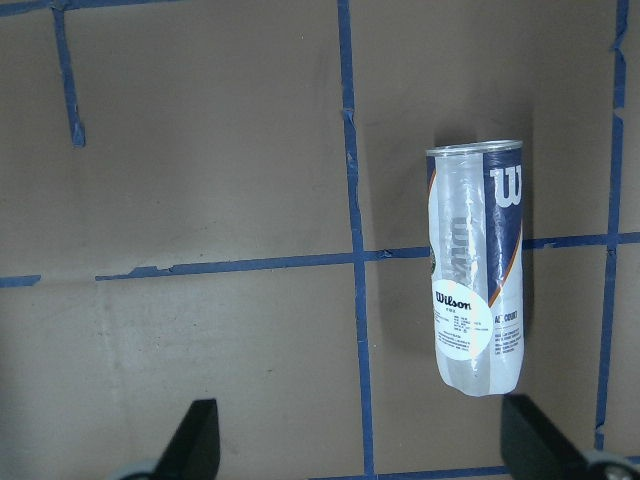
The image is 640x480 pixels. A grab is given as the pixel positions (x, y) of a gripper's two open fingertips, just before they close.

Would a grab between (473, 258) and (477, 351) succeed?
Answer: No

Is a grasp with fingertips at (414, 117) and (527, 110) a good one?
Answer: No

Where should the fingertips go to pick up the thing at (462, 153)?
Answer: [[420, 272], [526, 264]]

